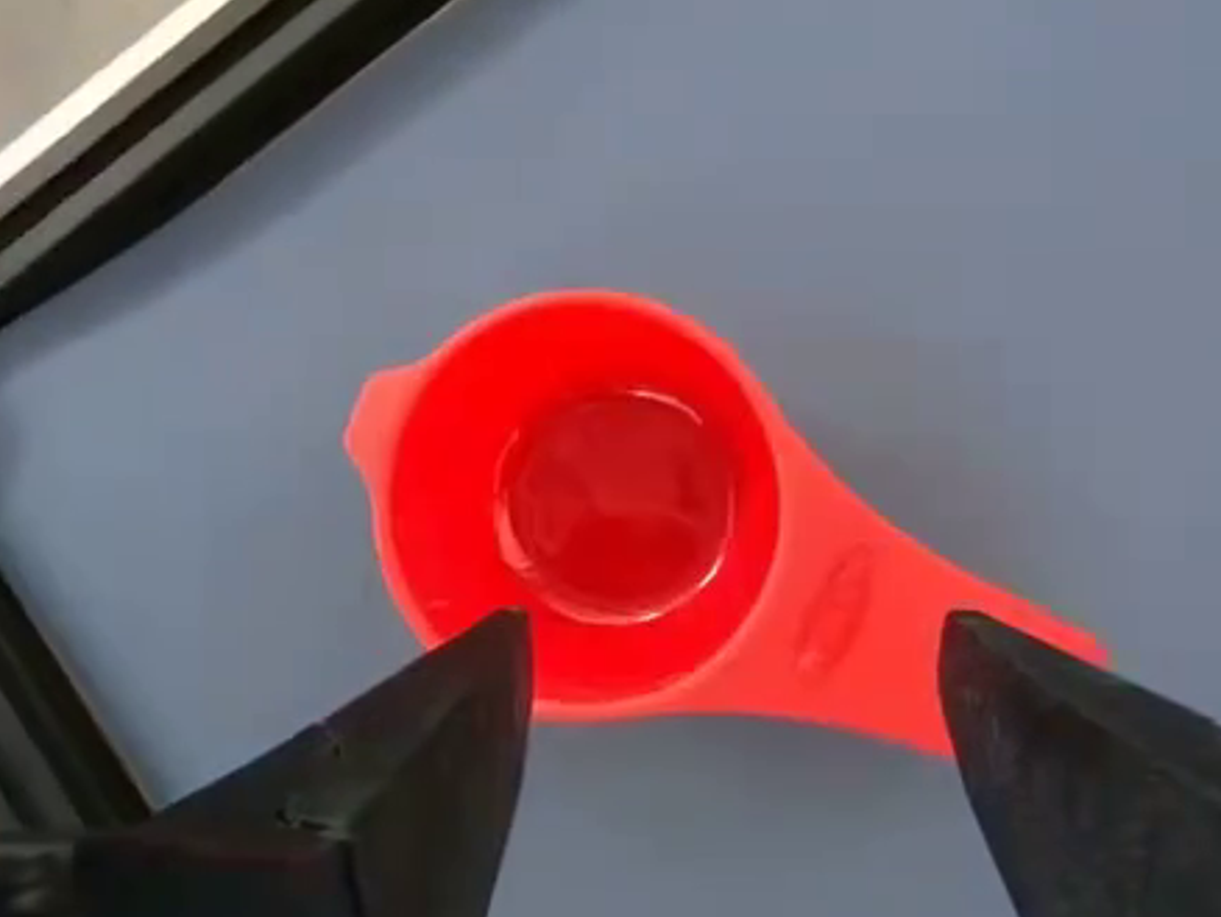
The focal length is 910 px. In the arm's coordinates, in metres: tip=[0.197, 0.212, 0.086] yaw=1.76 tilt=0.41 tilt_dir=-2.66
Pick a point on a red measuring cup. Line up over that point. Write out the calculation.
Red measuring cup: pixel (592, 539)
Going straight down, the gripper lands at: (751, 616)
Error right in the image: about -0.033 m
Error up in the image: about 0.012 m
Image right, in the arm's axes = (cos(yaw), sin(yaw)) = (cos(1.76), sin(1.76)) = (-0.188, 0.982)
Image up, in the arm's axes = (-sin(yaw), cos(yaw)) = (-0.982, -0.188)
Move = error right * image right + error up * image up = -0.033 * (-0.188, 0.982) + 0.012 * (-0.982, -0.188) = (-0.006, -0.035) m
Goal = tip + move = (0.197, 0.212) + (-0.006, -0.035) = (0.191, 0.177) m
Distance to move = sqrt((-0.006)^2 + (-0.035)^2) = 0.036 m
Lined up already (within 0.02 m)? 0.036 >= 0.02, so no
